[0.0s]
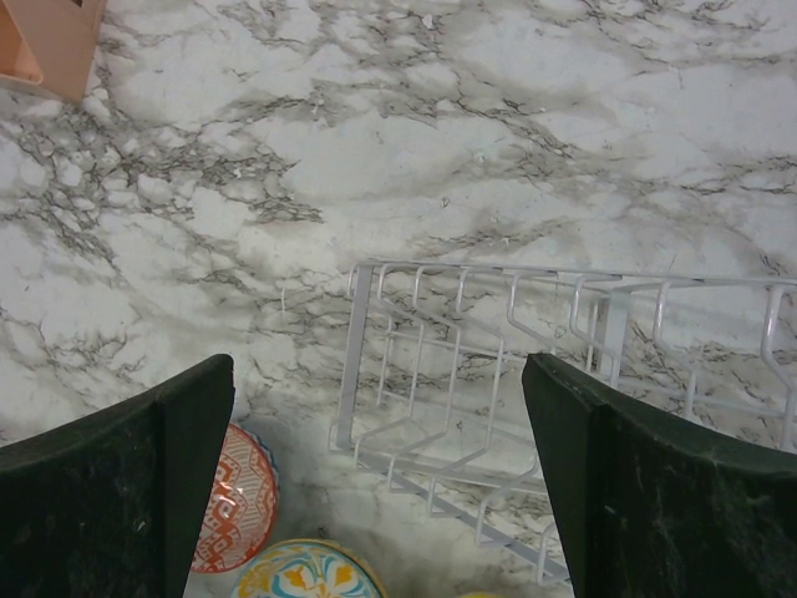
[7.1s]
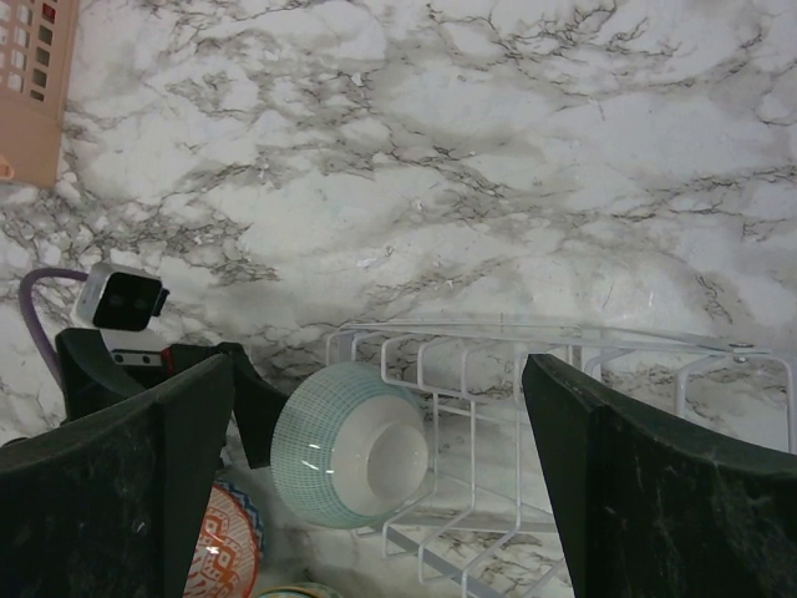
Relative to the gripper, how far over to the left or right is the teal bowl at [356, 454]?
1.8 cm to the left.

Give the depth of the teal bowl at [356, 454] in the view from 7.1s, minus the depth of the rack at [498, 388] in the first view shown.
-10.9 cm.

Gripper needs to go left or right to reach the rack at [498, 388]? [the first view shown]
Right.

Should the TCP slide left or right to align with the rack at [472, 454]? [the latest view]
Right.

